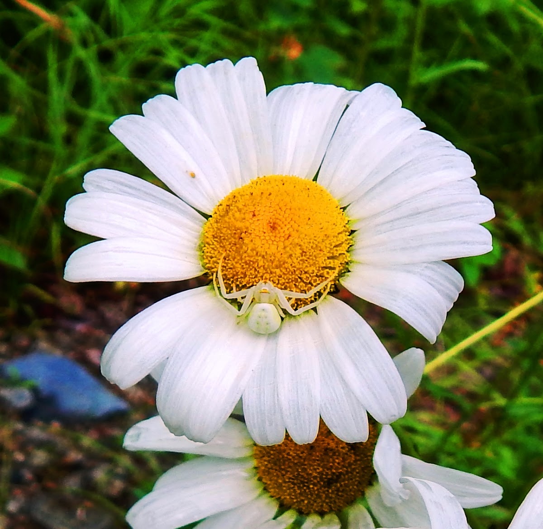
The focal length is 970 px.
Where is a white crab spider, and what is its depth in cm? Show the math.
Pixel: (266, 303)
Edge pixels: (217, 295), (317, 304)
Size in pixels = sqrt((317 - 217)^2 + (304 - 295)^2) = 100 px
Actual size ≈ 1.2 cm
Distance = focal length * actual size / size in pixels = 970 * 1.2 / 100 = 11.6 cm
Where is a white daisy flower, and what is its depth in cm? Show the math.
Pixel: (276, 250)
Edge pixels: (103, 354), (472, 171)
Size in pixels = sqrt((472 - 103)^2 + (354 - 171)^2) = 412 px
Actual size ≈ 5.0 cm
Distance = focal length * actual size / size in pixels = 970 * 5.0 / 412 = 11.8 cm
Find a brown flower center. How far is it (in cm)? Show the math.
Pixel: (316, 472)
Edge pixels: (259, 477), (372, 466)
Size in pixels = sqrt((372 - 259)^2 + (477 - 466)^2) = 114 px
Actual size ≈ 1.4 cm
Distance = focal length * actual size / size in pixels = 970 * 1.4 / 114 = 11.9 cm
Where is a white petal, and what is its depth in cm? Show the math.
Pixel: (424, 209)
Edge pixels: (350, 217), (488, 200)
Size in pixels = sqrt((488 - 350)^2 + (217 - 200)^2) = 139 px
Actual size ≈ 1.7 cm
Distance = focal length * actual size / size in pixels = 970 * 1.7 / 139 = 11.9 cm
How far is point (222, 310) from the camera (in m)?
0.119
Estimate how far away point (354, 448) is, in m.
0.120
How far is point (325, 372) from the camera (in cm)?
11.0
